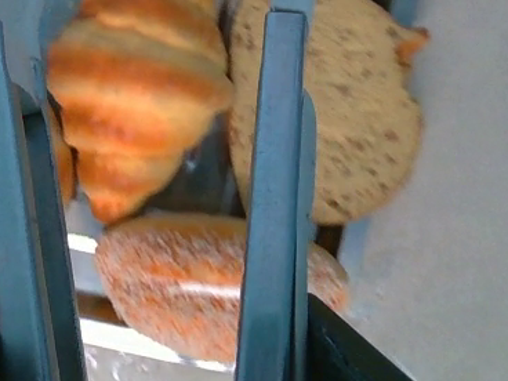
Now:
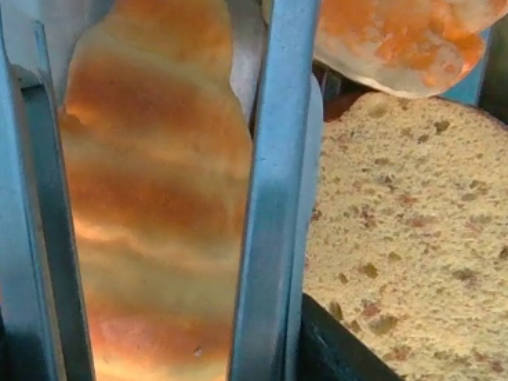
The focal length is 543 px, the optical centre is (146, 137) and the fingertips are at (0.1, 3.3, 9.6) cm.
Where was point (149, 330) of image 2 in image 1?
[141, 70]
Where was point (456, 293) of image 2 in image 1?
[337, 99]
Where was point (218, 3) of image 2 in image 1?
out of view
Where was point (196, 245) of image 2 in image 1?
[174, 29]
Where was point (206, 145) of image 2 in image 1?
out of view
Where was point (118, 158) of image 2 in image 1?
out of view
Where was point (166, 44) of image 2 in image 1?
out of view
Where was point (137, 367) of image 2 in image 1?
[133, 93]
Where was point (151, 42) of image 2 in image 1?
out of view
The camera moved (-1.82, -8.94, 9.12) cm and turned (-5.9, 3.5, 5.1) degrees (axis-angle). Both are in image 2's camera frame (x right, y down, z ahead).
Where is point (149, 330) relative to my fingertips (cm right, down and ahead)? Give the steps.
Match in image 1: (141, 70)
Lens distortion: small
Corrected for the turn = (141, 70) rotated by (5.9, -3.5, -5.1) degrees = (99, 14)
Disparity in y = 14 - 330 = -316 px
Pixels from centre = 14 - 137 = -123 px
Depth = (focal length · move down - pixels from centre · move ahead) / disparity = (543 · (-8.94) - (-123) · 9.12) / (-316) = (-4854.42 - (-1121.76)) / (-316) = -3732.66 / (-316) = 11.8 cm
Right of the camera = (x - centre x) · depth / focal length = (149 - 146) · 11.8 / 543 = 0.1 cm
Down from the camera = (y - centre y) · depth / focal length = (330 - 137) · 11.8 / 543 = 4.2 cm
From the fingertips = (right, down, depth) - fingertips = (0.1, 4.2, 11.8) - (0.1, 3.3, 9.6) = (0.0, 0.9, 2.2) cm
Is that point where the fingertips would close? no
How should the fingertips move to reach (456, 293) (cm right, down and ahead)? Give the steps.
Match in image 1: (337, 99)
Lens distortion: small
Corrected for the turn = (337, 99) rotated by (5.9, -3.5, -5.1) degrees = (296, 28)
Disparity in y = 28 - 293 = -265 px
Pixels from centre = 28 - 137 = -109 px
Depth = (focal length · move down - pixels from centre · move ahead) / disparity = (543 · (-8.94) - (-109) · 9.12) / (-265) = (-4854.42 - (-994.08)) / (-265) = -3860.34 / (-265) = 14.6 cm
Right of the camera = (x - centre x) · depth / focal length = (456 - 146) · 14.6 / 543 = 8.3 cm
Down from the camera = (y - centre y) · depth / focal length = (293 - 137) · 14.6 / 543 = 4.2 cm
From the fingertips = (right, down, depth) - fingertips = (8.3, 4.2, 14.6) - (0.1, 3.3, 9.6) = (8.2, 0.9, 5.0) cm
Is that point where the fingertips would close? no
